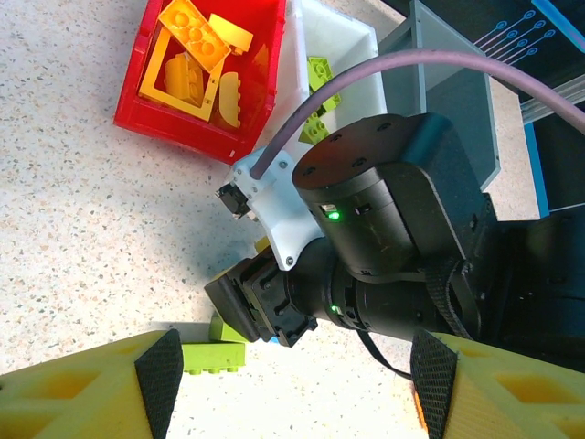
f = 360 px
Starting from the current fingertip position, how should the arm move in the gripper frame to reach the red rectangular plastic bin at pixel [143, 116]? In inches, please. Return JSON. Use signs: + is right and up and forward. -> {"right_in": -5.1, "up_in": 0.6, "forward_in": 9.2}
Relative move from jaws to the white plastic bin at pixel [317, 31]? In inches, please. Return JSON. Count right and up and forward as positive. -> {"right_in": 0.8, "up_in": 3.2, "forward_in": 16.1}
